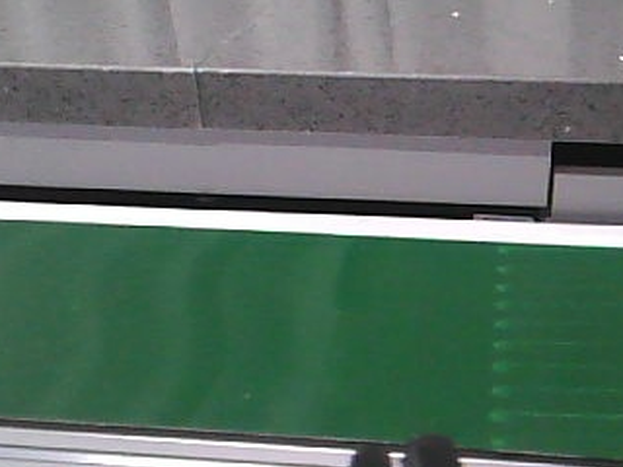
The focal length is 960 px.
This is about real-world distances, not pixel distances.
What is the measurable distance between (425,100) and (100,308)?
0.877 feet

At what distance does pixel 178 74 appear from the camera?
0.606 meters

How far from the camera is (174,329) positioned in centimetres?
37.5

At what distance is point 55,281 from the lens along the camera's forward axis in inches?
16.36

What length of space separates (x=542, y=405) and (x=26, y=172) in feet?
1.503

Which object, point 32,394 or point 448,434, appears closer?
point 448,434

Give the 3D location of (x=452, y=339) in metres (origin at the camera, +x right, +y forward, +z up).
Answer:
(0.053, 0.359, -0.040)

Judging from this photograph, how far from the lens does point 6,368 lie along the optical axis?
357mm

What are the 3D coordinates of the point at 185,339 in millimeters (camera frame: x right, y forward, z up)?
(-47, 369, -40)

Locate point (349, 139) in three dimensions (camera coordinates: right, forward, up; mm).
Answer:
(24, 615, 61)

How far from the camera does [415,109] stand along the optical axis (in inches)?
23.06

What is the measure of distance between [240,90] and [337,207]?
4.03 inches

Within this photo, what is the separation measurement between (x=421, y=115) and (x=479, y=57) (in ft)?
0.210

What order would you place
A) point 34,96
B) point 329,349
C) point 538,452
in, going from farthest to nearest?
point 34,96, point 329,349, point 538,452

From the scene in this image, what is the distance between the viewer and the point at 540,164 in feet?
1.965

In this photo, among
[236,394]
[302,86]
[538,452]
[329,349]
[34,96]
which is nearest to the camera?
[538,452]

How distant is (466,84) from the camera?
1.878 feet

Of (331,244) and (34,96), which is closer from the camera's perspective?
(331,244)

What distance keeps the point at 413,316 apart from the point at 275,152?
0.908 ft

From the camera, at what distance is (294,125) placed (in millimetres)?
605

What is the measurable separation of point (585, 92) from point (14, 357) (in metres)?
0.358

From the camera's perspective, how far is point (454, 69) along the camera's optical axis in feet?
1.943
